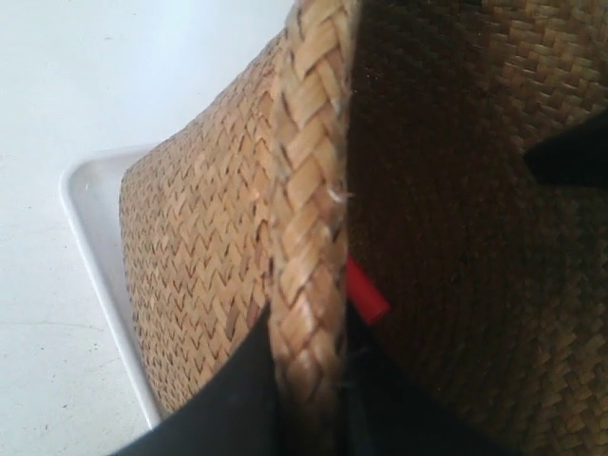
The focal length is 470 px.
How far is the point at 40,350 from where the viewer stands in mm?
277

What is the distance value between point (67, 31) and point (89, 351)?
0.889 feet

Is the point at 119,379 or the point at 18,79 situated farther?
the point at 18,79

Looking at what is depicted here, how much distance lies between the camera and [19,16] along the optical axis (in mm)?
385

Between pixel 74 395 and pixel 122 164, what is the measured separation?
0.535 feet

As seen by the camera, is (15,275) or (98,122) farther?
(98,122)

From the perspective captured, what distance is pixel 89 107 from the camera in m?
0.373

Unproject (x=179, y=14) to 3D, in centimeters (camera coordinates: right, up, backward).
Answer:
(-12.3, 19.2, -47.1)

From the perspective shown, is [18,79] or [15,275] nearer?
[15,275]

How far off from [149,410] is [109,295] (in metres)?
0.076

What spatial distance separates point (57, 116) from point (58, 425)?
0.218 meters

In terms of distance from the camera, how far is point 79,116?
0.365 metres

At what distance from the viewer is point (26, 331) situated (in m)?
0.279

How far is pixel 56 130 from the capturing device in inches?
13.83

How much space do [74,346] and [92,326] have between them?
0.015 m

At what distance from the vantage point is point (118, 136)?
37.0 cm

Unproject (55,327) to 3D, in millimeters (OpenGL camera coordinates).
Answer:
(-150, -73, -287)

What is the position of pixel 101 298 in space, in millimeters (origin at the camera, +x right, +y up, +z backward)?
(-130, -59, -304)

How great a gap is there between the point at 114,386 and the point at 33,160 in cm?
16.7

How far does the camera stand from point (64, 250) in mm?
312

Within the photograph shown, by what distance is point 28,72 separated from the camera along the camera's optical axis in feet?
1.197
